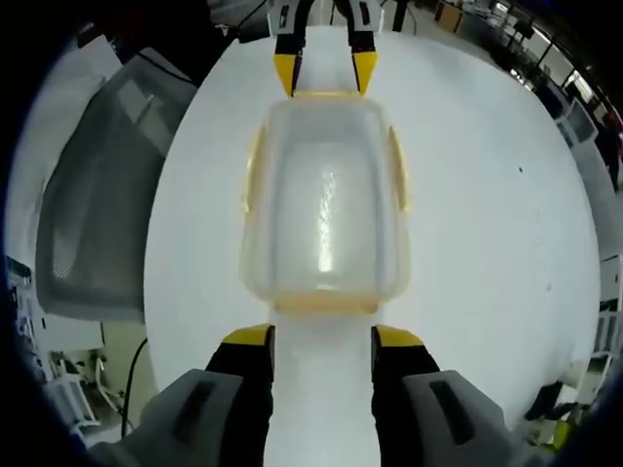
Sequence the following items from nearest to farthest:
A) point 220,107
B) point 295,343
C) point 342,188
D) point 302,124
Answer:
point 295,343 → point 342,188 → point 302,124 → point 220,107

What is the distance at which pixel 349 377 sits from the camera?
0.164 meters

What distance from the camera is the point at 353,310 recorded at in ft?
0.591

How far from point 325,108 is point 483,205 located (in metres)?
0.243

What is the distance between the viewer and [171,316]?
18.2 centimetres

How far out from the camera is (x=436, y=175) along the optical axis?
0.210m

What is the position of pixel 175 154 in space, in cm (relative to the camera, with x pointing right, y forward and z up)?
(-21.6, 23.6, 12.4)

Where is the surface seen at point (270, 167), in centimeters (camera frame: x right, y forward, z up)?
(-5.6, 21.9, 7.7)

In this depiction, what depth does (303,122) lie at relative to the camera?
0.233 meters

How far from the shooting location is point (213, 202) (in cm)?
21.1

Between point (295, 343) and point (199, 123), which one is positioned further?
point (199, 123)

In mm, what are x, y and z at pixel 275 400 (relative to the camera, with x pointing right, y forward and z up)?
(-45, 159, -169)

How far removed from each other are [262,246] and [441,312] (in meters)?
0.195

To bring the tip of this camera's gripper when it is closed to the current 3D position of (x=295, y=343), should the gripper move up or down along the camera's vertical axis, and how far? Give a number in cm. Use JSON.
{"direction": "down", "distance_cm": 4.6}

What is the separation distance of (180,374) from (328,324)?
0.645 ft

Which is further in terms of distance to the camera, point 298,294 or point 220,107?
point 220,107

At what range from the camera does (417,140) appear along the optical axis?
0.223 m

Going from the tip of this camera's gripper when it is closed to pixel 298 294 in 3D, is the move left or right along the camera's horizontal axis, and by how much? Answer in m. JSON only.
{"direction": "left", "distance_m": 0.031}

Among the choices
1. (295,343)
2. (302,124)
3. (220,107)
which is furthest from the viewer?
(220,107)

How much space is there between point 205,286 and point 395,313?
0.194 meters

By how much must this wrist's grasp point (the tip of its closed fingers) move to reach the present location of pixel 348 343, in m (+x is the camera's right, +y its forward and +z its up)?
(0.015, 0.045, -0.045)

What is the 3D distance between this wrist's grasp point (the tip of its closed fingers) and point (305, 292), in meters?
0.063

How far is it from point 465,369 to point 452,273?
0.396 ft

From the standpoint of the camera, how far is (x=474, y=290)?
0.177 meters

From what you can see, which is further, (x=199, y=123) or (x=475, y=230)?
(x=199, y=123)

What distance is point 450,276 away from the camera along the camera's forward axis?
183mm

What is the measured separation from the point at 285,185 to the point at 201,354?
8.30 inches
